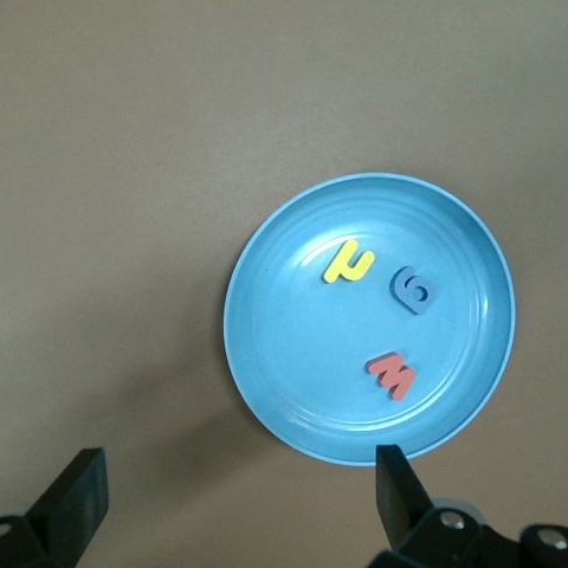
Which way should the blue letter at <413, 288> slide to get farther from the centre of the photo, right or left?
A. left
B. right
B
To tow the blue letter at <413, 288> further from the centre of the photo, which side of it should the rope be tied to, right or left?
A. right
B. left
A
